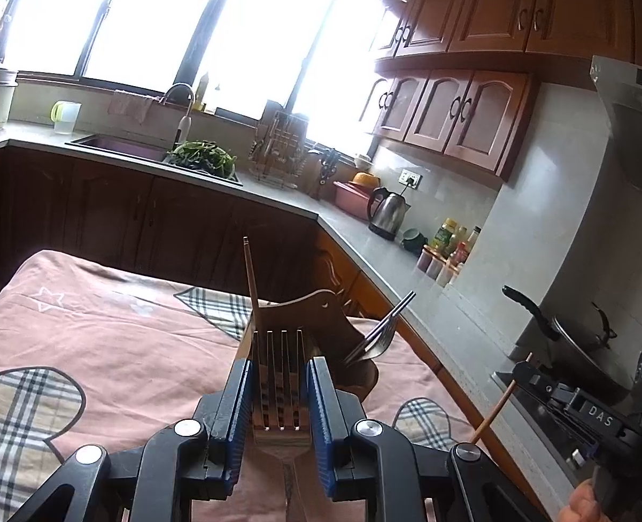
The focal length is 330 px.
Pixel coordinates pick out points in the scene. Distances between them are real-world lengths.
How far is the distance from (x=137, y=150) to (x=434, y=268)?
1516 mm

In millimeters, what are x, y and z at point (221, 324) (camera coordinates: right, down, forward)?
(-165, 105, 523)

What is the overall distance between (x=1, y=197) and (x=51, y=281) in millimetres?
1081

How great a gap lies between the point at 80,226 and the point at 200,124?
0.836 metres

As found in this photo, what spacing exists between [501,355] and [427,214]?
950 mm

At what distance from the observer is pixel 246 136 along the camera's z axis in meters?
1.704

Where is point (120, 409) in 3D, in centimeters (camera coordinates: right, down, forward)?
(-21.8, 16.4, 28.7)

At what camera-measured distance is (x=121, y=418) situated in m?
0.278

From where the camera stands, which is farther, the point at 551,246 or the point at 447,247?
the point at 447,247

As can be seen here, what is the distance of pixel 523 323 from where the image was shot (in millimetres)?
828

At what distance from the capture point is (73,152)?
3.180ft

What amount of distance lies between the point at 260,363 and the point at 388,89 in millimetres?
1879

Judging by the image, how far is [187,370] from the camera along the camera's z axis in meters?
0.394

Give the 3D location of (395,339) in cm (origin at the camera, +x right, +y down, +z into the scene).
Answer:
(17.4, 17.8, 73.5)

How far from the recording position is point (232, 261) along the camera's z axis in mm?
1425

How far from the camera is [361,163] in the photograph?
2.084 m

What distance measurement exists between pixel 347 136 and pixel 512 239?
4.801 feet

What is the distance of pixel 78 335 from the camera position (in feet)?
1.132

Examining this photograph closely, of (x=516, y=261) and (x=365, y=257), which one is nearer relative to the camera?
(x=516, y=261)

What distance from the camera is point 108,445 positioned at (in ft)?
0.782

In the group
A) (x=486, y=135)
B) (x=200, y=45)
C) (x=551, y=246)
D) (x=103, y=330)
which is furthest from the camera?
(x=200, y=45)

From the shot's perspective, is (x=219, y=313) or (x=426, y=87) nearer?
(x=219, y=313)

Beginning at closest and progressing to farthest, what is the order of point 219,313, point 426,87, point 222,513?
point 222,513 < point 219,313 < point 426,87
